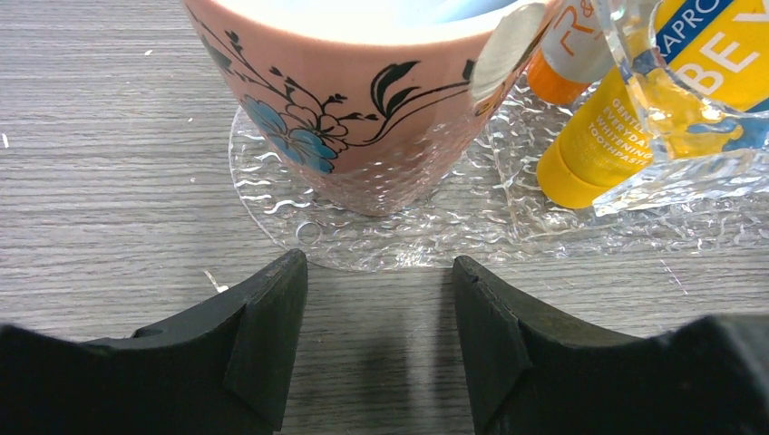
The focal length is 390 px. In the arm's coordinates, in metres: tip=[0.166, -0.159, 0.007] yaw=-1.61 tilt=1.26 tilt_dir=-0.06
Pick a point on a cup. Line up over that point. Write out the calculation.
Cup: at (363, 118)
Spot straight below the gripper: (377, 269)
Offset right in the image: about -0.008 m
Offset up in the image: about 0.006 m
Image right, in the arm's axes = (cos(yaw), sin(yaw)) = (cos(-1.61), sin(-1.61)) = (-0.039, -0.999)
Image up, in the arm's axes = (-sin(yaw), cos(yaw)) = (0.999, -0.039)
Move = offset right * image right + offset up * image up = -0.008 * (-0.039, -0.999) + 0.006 * (0.999, -0.039) = (0.006, 0.008) m
Target = tip + move = (0.166, -0.159) + (0.006, 0.008) = (0.172, -0.151) m
Length of the move = sqrt(0.006^2 + 0.008^2) = 0.010 m
Lined up to begin with (within 0.02 m)? 0.010 < 0.02, so yes
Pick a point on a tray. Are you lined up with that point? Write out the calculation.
Tray: at (271, 195)
Spot straight below the gripper: (377, 269)
Offset right in the image: about -0.044 m
Offset up in the image: about 0.030 m
Image right, in the arm's axes = (cos(yaw), sin(yaw)) = (cos(-1.61), sin(-1.61)) = (-0.039, -0.999)
Image up, in the arm's axes = (-sin(yaw), cos(yaw)) = (0.999, -0.039)
Move = offset right * image right + offset up * image up = -0.044 * (-0.039, -0.999) + 0.030 * (0.999, -0.039) = (0.032, 0.043) m
Target = tip + move = (0.166, -0.159) + (0.032, 0.043) = (0.198, -0.116) m
Length of the move = sqrt(0.032^2 + 0.043^2) = 0.054 m
Lined up (within 0.02 m)? 0.054 >= 0.02, so no
